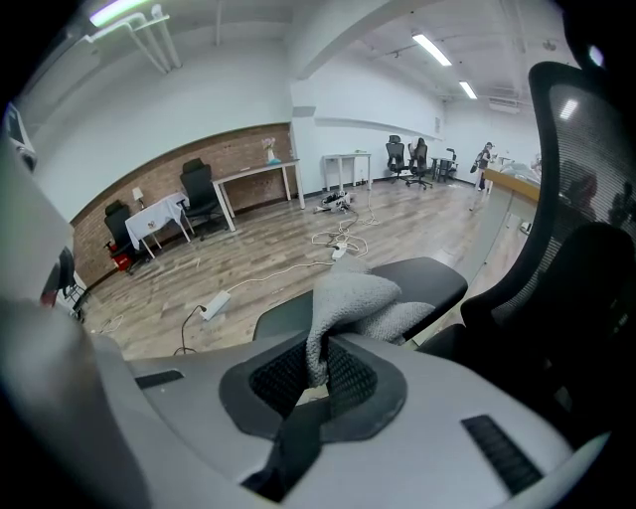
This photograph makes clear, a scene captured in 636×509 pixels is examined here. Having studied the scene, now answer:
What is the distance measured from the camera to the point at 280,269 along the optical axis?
119.1 centimetres

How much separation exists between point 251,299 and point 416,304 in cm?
104.9

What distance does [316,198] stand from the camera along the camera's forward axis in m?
2.695

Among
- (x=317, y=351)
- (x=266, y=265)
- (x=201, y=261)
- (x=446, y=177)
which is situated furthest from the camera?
(x=446, y=177)

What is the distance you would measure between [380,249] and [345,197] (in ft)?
3.901

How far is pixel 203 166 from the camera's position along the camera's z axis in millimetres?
1764

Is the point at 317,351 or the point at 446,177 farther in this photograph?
the point at 446,177

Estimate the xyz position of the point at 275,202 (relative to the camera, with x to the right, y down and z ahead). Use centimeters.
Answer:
(-83.1, -104.7, 274.5)

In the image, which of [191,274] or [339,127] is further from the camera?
[339,127]

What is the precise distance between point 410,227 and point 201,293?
7.118 feet

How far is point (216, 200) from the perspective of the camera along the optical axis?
6.105 ft

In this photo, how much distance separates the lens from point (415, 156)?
2.627 meters

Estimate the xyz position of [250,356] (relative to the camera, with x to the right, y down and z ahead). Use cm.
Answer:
(-3.4, 4.9, 6.3)

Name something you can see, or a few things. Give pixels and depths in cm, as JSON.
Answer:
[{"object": "black armrest", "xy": [430, 279], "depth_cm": 14.5}, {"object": "cloth", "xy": [360, 296], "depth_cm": 10.9}]

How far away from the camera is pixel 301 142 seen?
88.56 inches

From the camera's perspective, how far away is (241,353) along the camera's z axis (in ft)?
0.210

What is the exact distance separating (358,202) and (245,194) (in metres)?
1.961

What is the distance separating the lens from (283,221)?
198.4 cm
